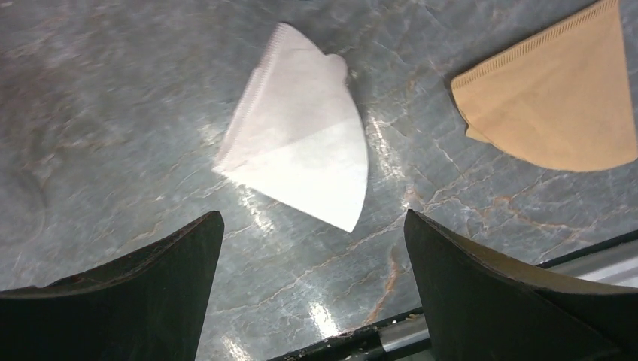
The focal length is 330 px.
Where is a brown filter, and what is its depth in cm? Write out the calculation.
Pixel: (557, 105)
Edges: (533, 35), (551, 169)
Apparent size = √((551 − 533)² + (169 − 35)²) = 135 px
Physical size ≈ 9.3 cm
Depth = focal length × physical size / apparent size = 330 × 9.3 / 135 = 22.7 cm
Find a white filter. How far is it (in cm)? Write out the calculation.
Pixel: (302, 162)
Edges: (280, 201), (342, 58)
Apparent size = √((342 − 280)² + (201 − 58)²) = 156 px
Physical size ≈ 11.2 cm
Depth = focal length × physical size / apparent size = 330 × 11.2 / 156 = 23.7 cm
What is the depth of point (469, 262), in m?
0.087
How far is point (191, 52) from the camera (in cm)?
21.6
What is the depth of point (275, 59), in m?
0.216
